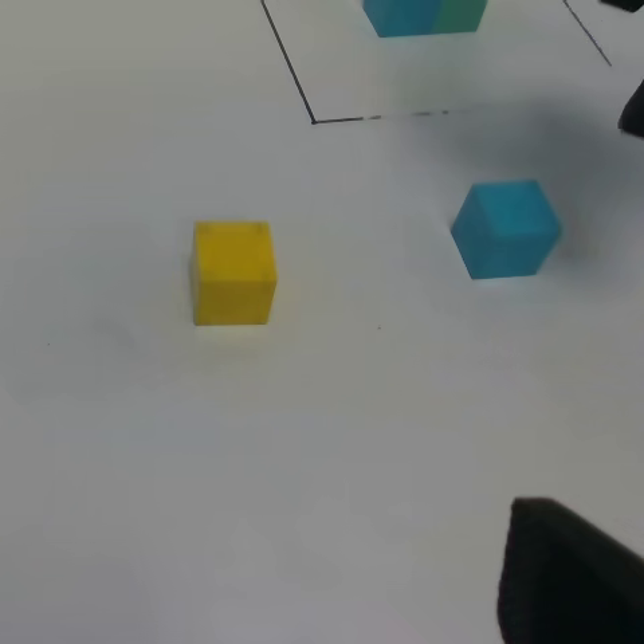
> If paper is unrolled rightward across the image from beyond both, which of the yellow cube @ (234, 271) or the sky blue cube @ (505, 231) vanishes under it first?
the yellow cube
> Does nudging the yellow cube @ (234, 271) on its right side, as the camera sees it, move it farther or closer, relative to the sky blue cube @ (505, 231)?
farther
